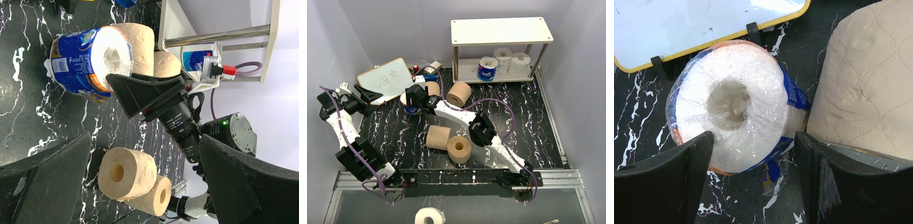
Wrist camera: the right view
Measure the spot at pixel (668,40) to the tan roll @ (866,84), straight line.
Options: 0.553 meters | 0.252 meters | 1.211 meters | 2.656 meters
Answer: 0.252 meters
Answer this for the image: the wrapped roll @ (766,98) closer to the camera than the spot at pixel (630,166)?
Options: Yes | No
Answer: No
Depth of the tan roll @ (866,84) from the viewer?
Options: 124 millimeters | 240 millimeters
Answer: 124 millimeters
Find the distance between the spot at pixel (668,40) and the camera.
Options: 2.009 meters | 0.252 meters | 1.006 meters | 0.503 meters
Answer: 0.252 meters
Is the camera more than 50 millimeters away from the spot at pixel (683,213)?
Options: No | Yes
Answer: Yes
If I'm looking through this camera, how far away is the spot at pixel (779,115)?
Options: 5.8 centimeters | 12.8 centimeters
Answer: 12.8 centimeters
